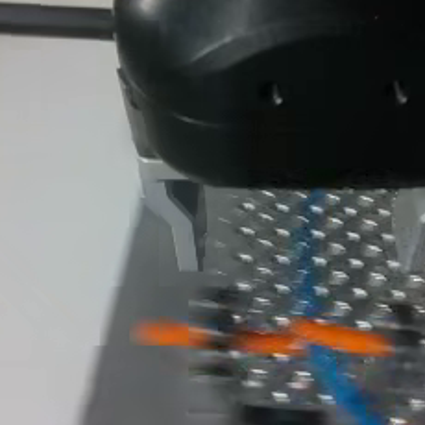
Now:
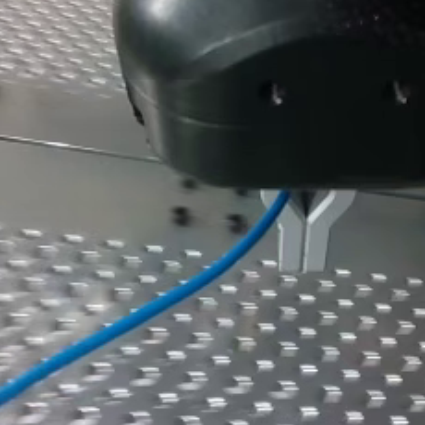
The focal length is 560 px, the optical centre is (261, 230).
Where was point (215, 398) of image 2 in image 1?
out of view
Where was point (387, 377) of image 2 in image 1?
out of view
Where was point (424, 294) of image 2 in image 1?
out of view
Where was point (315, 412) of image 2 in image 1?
out of view
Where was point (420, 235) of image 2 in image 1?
out of view
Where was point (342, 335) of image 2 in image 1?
out of view
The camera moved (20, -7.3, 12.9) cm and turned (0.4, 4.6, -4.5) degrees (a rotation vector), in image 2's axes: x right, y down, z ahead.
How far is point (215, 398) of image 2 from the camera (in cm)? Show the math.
Match in image 1: out of view, so can't triangulate
Depth: about 23.6 cm
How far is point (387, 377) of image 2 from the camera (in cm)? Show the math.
Match in image 1: out of view, so can't triangulate
Depth: about 25.6 cm
